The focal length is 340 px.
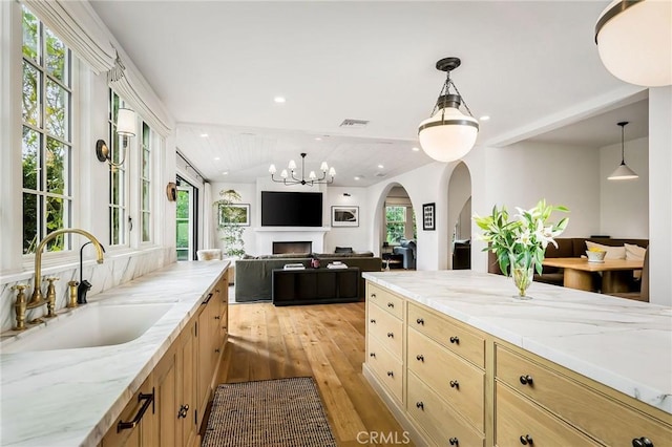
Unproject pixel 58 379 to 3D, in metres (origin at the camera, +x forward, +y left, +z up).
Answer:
(0.85, 0.69, -0.39)

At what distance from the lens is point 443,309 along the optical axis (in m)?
1.65

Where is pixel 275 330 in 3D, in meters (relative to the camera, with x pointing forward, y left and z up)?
(4.17, 0.74, -1.31)

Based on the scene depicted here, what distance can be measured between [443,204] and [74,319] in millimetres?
6247

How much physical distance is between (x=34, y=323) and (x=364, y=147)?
5.45m

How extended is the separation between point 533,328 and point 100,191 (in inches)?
97.5

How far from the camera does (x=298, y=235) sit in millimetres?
9539

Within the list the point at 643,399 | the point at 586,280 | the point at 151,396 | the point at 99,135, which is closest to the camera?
the point at 643,399

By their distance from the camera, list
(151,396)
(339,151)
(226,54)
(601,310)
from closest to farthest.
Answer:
(151,396) → (601,310) → (226,54) → (339,151)

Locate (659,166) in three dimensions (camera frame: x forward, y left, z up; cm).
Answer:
(293, -279, 49)

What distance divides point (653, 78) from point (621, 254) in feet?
15.6

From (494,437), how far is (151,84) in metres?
3.57

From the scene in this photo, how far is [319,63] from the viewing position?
271cm

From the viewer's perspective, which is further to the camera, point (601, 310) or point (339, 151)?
point (339, 151)

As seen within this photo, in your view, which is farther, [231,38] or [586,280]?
[586,280]

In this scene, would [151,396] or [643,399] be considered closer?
[643,399]

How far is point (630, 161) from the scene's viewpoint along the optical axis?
217 inches

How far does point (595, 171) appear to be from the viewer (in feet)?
19.5

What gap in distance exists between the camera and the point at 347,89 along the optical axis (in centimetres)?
326

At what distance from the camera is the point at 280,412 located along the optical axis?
2.32 m

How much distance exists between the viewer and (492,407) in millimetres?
1357

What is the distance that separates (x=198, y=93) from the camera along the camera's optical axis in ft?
10.9

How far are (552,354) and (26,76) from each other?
95.7 inches
